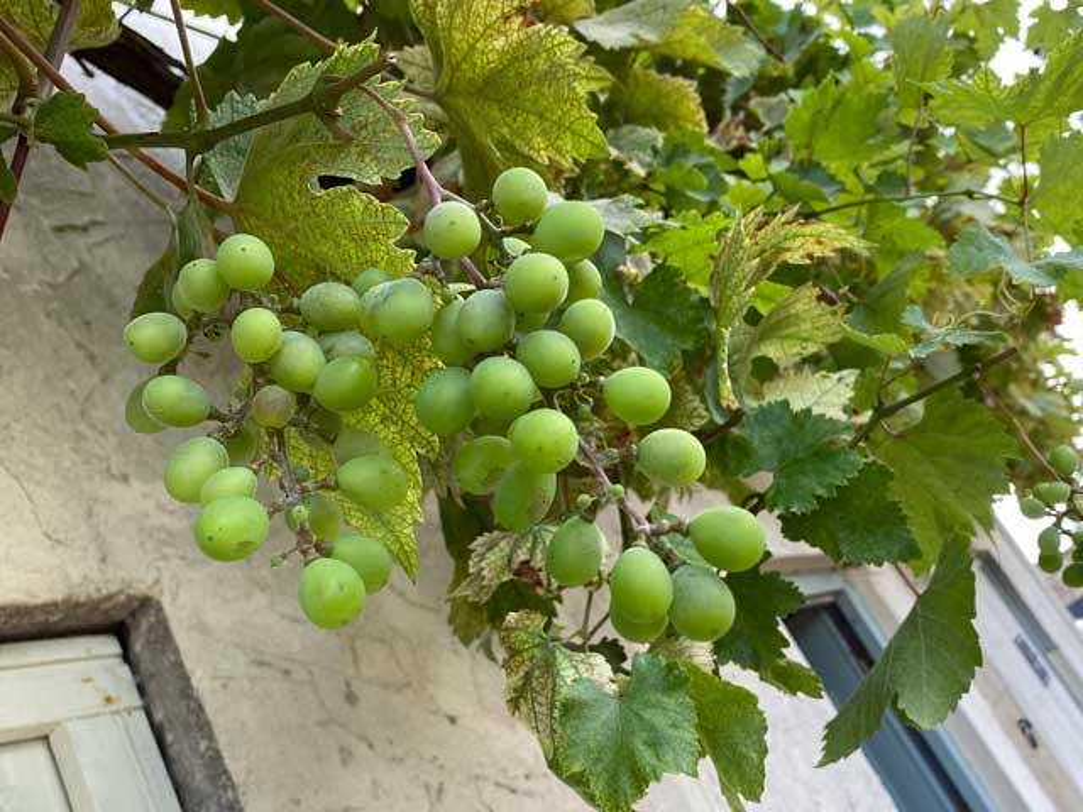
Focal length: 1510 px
Input: Compare the grape leaf at column 918, row 660 with the green grape at column 569, row 230: which one is closer to the camera?
A: the green grape
B: the grape leaf
Output: A
Input: What's the z-distance of the spot at column 821, row 239 from the camera?
A: 104.9 centimeters
B: 57.0 centimeters
Output: B
Input: Which sits further from the lens, the spot at column 141, row 638 or the spot at column 356, row 230?
A: the spot at column 141, row 638
B: the spot at column 356, row 230
Output: A
Input: What's the camera depth reading for the spot at column 119, row 230?
A: 446.4 centimeters
B: 119.3 centimeters
C: 230.8 centimeters
D: 61.7 centimeters
Output: D
